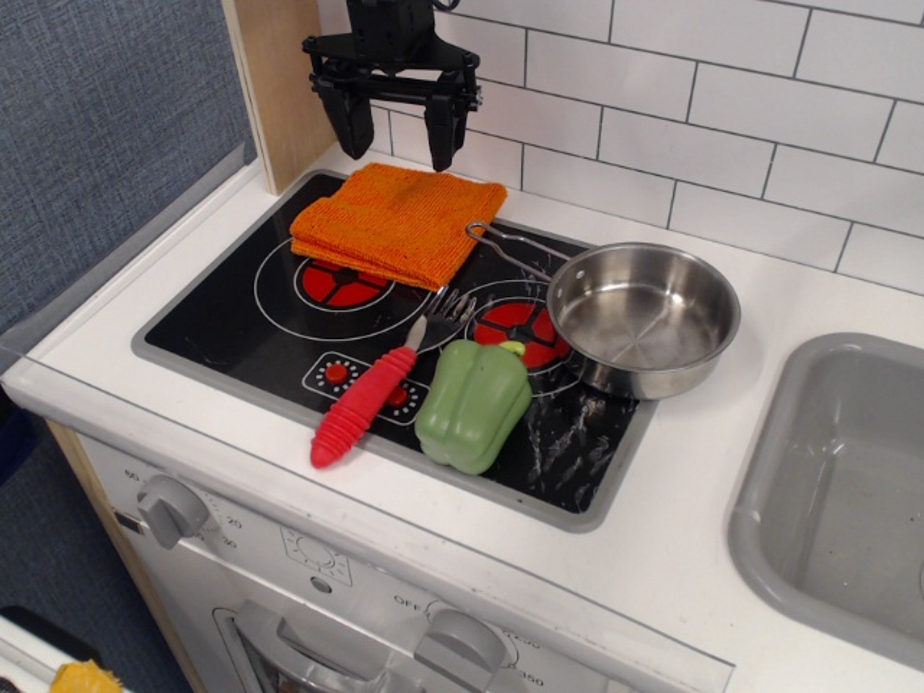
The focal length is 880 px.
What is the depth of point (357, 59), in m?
0.477
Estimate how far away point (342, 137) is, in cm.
52.0
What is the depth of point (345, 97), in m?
0.502
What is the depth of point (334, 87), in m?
0.493
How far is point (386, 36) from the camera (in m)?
0.459
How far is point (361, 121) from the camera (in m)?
0.526
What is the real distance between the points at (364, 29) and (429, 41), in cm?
4.0
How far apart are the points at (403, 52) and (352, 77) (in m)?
0.046
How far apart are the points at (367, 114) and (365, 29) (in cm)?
7.5
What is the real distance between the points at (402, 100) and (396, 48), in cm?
3.7
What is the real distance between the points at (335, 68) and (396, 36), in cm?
5.2
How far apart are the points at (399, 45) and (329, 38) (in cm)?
5.6
